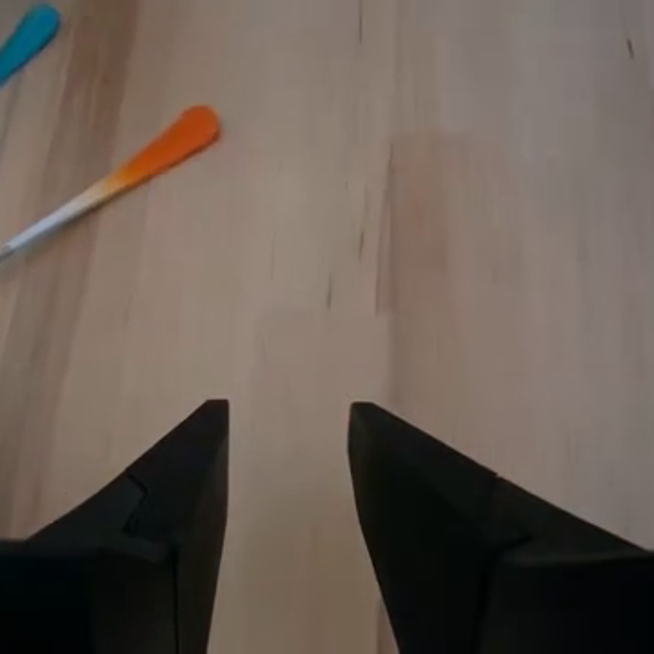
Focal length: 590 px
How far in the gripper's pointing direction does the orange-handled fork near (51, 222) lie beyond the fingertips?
It's 13.3 cm.
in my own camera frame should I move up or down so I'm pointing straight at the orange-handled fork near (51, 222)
It has to go up to point at the orange-handled fork near (51, 222).
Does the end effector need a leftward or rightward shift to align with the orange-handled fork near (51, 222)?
Should be left.
